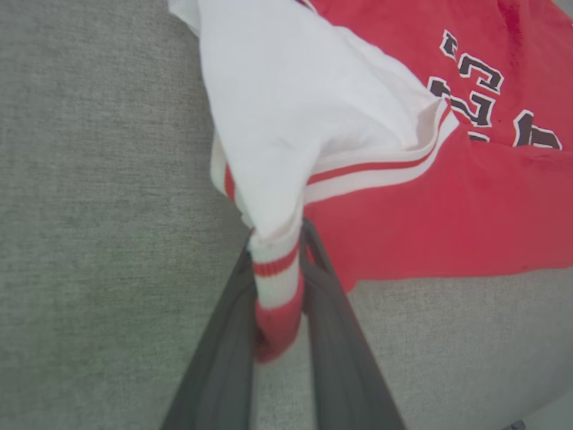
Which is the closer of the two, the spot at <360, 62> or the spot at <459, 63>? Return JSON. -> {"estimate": "spot at <360, 62>"}
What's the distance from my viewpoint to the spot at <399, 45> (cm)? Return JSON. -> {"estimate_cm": 16.6}
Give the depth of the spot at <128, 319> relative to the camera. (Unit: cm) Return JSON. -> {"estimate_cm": 11.6}
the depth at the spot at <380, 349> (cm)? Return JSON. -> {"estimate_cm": 15.9}
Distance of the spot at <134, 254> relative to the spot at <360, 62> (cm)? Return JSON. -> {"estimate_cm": 12.5}
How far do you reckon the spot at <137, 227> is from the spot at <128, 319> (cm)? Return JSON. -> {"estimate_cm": 3.6}
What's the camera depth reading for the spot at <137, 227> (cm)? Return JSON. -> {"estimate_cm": 11.8}
